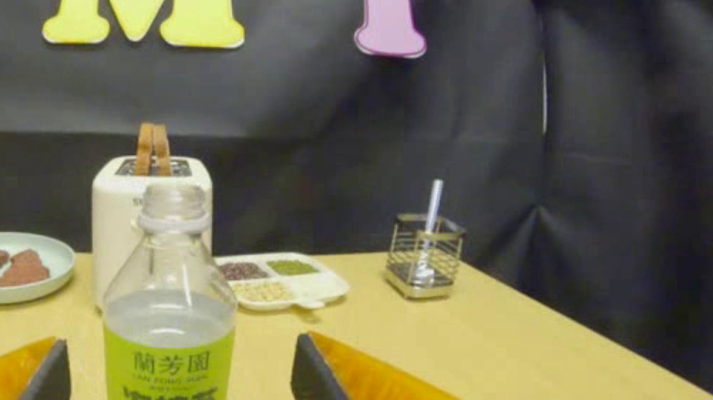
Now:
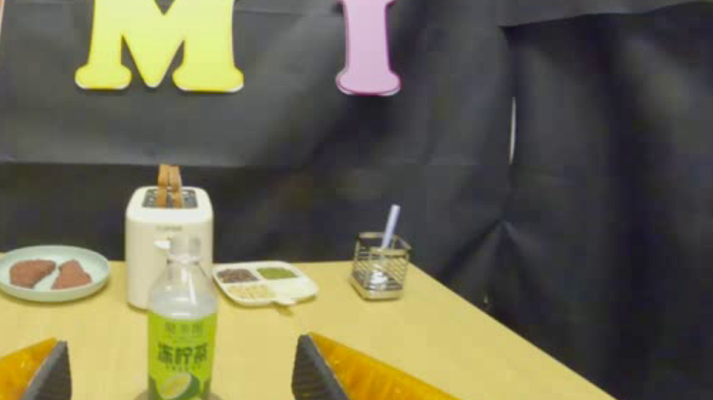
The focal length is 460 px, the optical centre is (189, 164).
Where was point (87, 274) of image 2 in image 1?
[45, 267]
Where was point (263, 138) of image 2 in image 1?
[270, 103]
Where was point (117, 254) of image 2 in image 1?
[85, 240]
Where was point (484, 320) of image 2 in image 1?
[555, 320]
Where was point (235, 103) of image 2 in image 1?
[235, 61]
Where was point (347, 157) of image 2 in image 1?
[368, 130]
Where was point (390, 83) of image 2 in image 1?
[415, 43]
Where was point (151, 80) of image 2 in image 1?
[134, 33]
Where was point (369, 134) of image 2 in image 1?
[391, 104]
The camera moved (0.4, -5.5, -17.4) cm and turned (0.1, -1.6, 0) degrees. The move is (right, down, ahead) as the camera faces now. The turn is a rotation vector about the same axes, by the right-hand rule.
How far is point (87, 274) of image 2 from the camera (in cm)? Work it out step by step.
In image 1: (45, 267)
Lens distortion: too large to triangulate
Estimated depth ~ 71.9 cm
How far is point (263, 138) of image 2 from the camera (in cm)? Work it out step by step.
In image 1: (270, 103)
Lens distortion: too large to triangulate
Estimated depth ~ 92.9 cm
